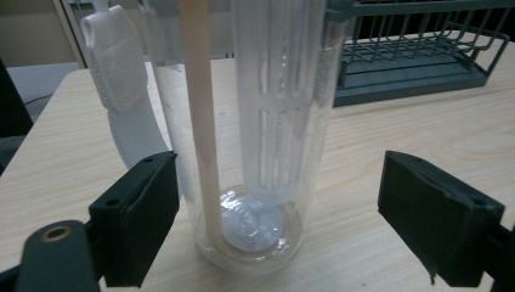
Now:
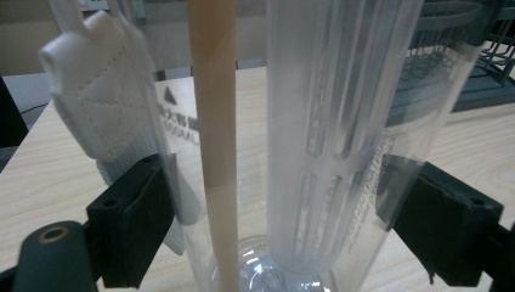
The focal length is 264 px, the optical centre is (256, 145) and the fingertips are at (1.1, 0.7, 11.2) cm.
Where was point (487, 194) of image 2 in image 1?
[437, 158]
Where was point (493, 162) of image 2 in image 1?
[448, 134]
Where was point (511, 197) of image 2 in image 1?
[456, 160]
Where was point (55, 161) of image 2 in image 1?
[68, 133]
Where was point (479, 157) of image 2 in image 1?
[437, 130]
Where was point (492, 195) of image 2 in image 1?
[441, 159]
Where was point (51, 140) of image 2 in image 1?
[63, 116]
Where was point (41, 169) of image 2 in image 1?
[57, 139]
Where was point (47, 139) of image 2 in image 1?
[59, 115]
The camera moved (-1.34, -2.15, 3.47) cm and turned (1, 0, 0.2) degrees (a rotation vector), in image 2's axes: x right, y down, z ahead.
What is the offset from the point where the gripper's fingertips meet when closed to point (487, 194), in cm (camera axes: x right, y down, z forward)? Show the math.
Match in image 1: (437, 158)
Lens distortion: small
Corrected for the turn = (437, 158) rotated by (-1, 0, -0.2) degrees = (437, 162)
Disparity in x = 437 - 487 = -50 px
Pixels from centre = 437 - 256 = 181 px
Depth = (focal length × move right - pixels from centre × move ahead) / disparity = (264 × (-1.34) - 181 × 3.47) / (-50) = (-353.76 - 628.07) / (-50) = -981.83 / (-50) = 19.6 cm
Right of the camera ≈ 17.4 cm
Down from the camera ≈ 3.6 cm
From the fingertips = (right, down, depth) - fingertips = (17.4, 3.6, 19.6) - (1.1, 0.7, 11.2) = (16.3, 2.9, 8.4) cm
Is that point where the fingertips would close? no
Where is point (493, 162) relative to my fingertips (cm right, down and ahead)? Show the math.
Match in image 1: (448, 134)
Lens distortion: small
Corrected for the turn = (448, 134) rotated by (-1, 0, -0.2) degrees = (448, 138)
Disparity in x = 448 - 493 = -45 px
Pixels from centre = 448 - 256 = 192 px
Depth = (focal length × move right - pixels from centre × move ahead) / disparity = (264 × (-1.34) - 192 × 3.47) / (-45) = (-353.76 - 666.24) / (-45) = -1020 / (-45) = 22.7 cm
Right of the camera ≈ 20.7 cm
Down from the camera ≈ 1.5 cm
From the fingertips = (right, down, depth) - fingertips = (20.7, 1.5, 22.7) - (1.1, 0.7, 11.2) = (19.6, 0.8, 11.5) cm
Is that point where the fingertips would close? no
